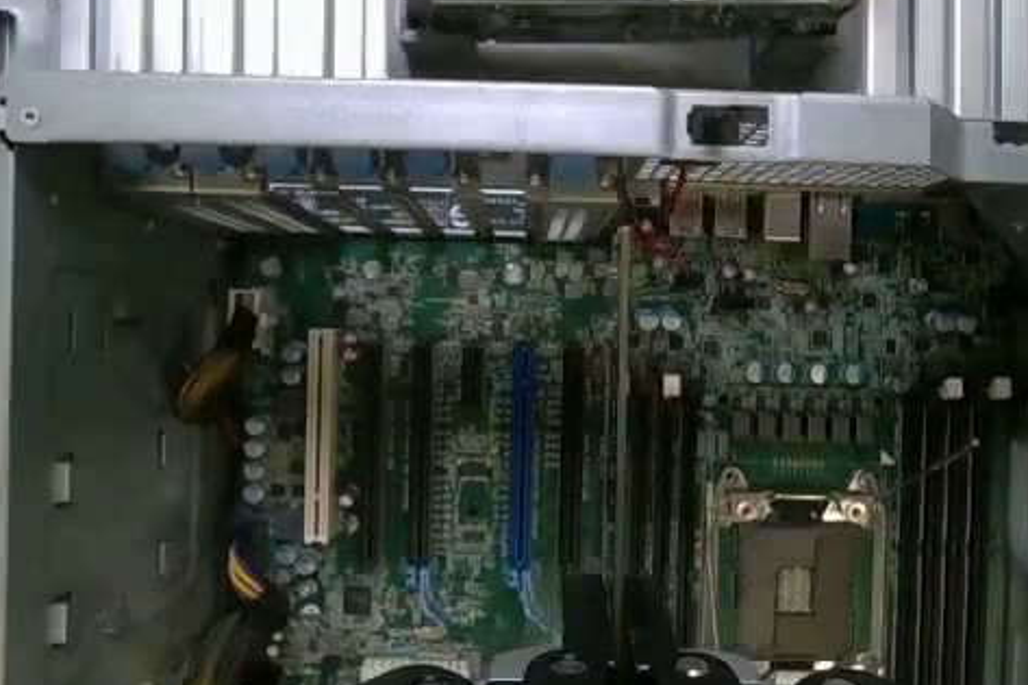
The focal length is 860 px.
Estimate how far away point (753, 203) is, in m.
0.339
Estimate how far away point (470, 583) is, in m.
0.355
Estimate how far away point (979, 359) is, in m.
0.360
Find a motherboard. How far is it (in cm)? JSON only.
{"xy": [440, 405], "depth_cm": 35.6}
